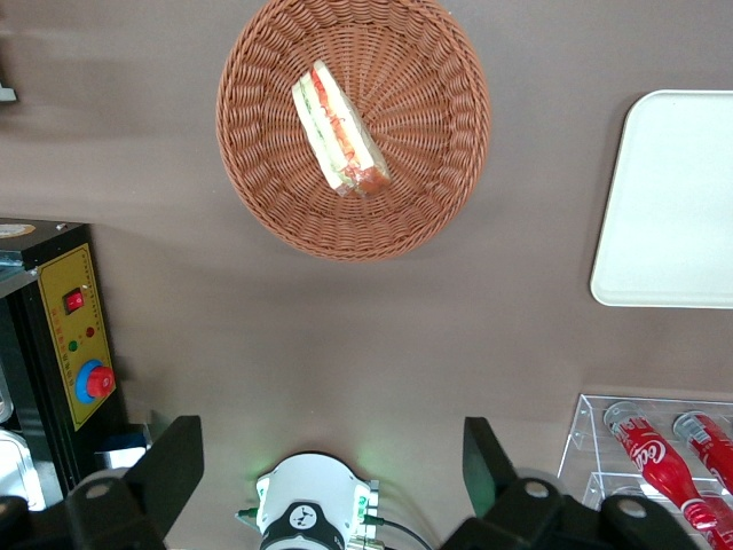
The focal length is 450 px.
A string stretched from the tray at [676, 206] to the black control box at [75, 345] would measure 77.8 cm.
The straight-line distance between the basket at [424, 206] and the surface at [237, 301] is 29.0 cm.
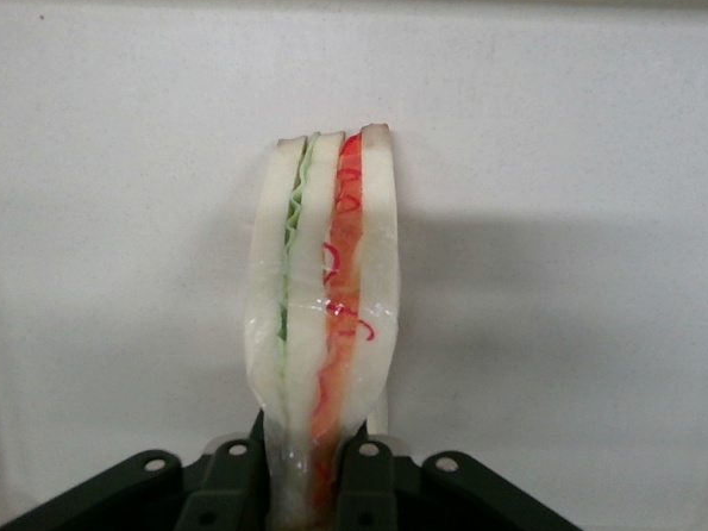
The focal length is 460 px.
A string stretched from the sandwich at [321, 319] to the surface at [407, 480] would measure 4.7 cm.
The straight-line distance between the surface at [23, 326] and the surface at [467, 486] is 21.2 cm.
